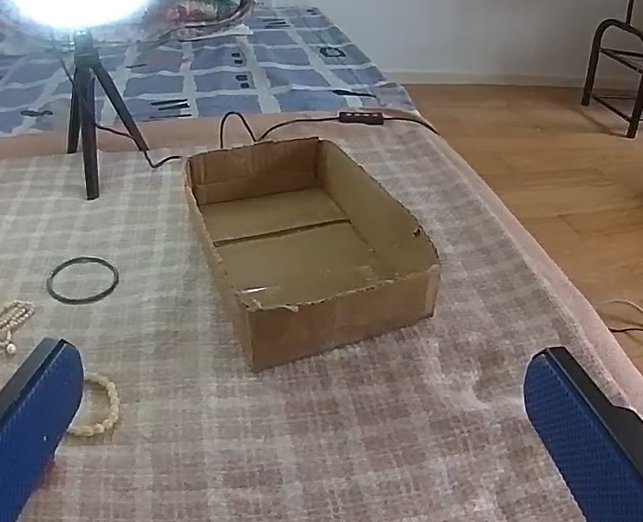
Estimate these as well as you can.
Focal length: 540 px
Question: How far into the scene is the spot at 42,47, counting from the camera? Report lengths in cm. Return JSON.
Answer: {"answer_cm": 117.2}

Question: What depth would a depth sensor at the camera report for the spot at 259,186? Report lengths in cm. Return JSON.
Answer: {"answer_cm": 59.5}

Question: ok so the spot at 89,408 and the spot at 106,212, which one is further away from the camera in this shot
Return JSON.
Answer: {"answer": "spot at 106,212"}

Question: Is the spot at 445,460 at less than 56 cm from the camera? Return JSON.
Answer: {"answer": true}

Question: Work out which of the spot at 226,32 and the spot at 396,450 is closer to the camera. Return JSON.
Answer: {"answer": "spot at 396,450"}

